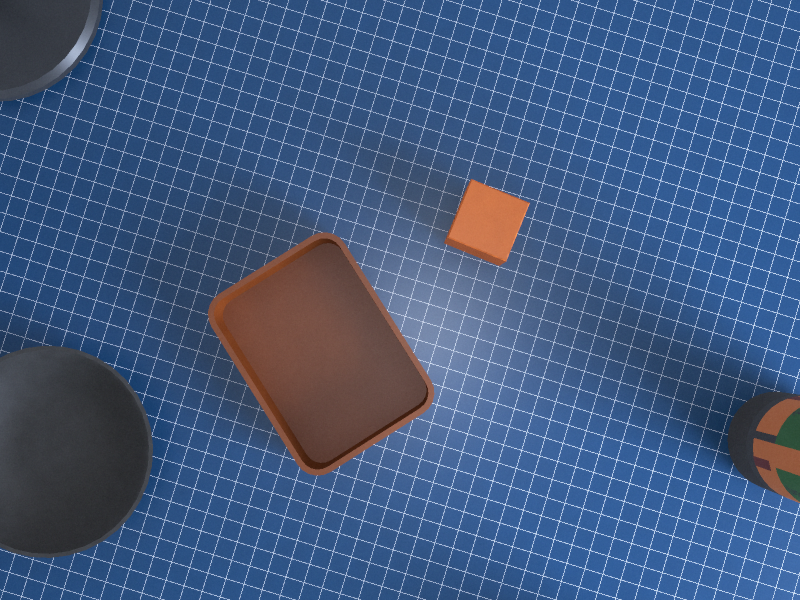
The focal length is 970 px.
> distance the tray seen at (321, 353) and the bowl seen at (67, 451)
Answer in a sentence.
They're about 20.9 cm apart.
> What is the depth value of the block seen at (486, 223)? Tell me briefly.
Roughly 70.9 cm from the viewpoint.
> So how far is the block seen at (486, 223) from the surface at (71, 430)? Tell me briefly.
Approximately 35.4 cm.
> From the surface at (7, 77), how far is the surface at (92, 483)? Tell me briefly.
Somewhere around 31.8 cm.
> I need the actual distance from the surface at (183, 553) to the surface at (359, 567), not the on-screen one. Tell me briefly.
13.6 cm
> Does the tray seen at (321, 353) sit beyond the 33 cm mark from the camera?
Yes.
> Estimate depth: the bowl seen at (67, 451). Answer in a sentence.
The depth is 74.2 cm.
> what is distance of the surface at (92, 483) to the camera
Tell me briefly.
Maybe 74.2 cm.
